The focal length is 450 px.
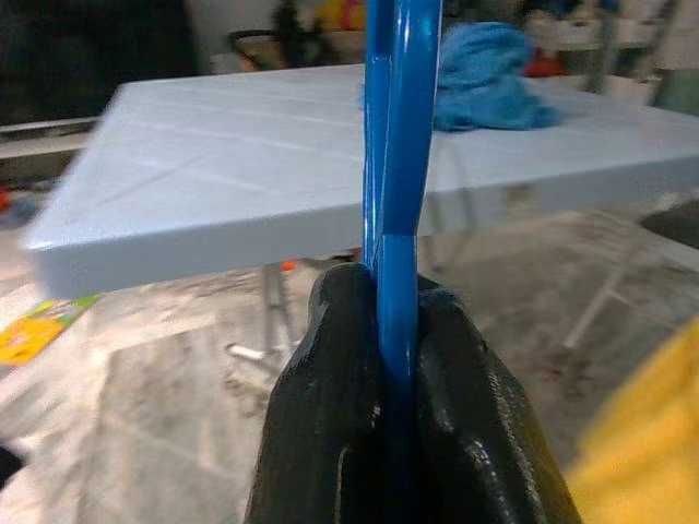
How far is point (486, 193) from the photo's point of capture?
36.3 cm

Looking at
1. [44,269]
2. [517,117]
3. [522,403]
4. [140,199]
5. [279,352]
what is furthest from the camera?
[279,352]

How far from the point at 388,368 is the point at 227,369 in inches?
47.46

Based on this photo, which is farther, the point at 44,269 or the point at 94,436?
the point at 94,436

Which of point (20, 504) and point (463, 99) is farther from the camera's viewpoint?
point (20, 504)

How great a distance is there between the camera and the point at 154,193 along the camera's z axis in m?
0.36

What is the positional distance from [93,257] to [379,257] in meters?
0.27

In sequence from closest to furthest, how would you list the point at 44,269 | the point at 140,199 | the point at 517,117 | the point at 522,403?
the point at 522,403 < the point at 44,269 < the point at 140,199 < the point at 517,117

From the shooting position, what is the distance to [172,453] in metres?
0.98

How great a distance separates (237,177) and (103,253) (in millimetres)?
136

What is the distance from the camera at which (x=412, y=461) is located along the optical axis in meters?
0.07

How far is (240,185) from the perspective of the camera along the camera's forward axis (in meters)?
0.37

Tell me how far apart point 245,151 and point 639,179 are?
38.8 centimetres

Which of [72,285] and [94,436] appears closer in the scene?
[72,285]

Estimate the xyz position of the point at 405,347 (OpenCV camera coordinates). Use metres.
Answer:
(0.008, 0.014, 0.069)

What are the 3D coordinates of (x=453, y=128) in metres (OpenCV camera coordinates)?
(0.115, -0.151, 0.507)

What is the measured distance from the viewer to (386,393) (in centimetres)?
6.7

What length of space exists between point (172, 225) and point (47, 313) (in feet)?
4.61

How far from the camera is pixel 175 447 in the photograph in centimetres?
99.4

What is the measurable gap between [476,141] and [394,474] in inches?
17.84

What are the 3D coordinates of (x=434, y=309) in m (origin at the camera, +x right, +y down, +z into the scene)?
(0.014, 0.008, 0.076)

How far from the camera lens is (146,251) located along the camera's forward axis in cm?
29.5

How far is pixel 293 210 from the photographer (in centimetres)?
32.3
